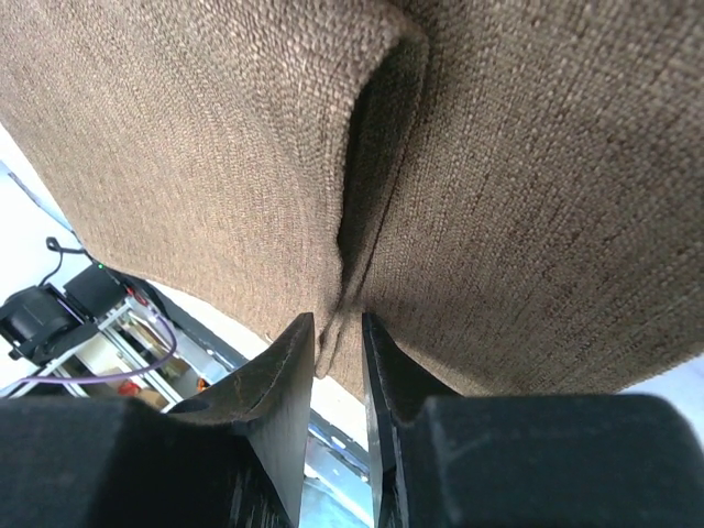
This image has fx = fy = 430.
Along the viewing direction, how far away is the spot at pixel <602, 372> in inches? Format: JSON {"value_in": 3.6}
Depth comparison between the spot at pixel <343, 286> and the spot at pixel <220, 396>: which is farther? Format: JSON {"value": "spot at pixel <343, 286>"}
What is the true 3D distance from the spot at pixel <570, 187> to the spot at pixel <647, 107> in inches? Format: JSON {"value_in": 0.6}
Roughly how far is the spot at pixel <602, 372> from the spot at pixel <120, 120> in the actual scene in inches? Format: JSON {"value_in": 7.1}
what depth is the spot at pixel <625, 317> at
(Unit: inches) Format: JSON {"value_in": 3.0}
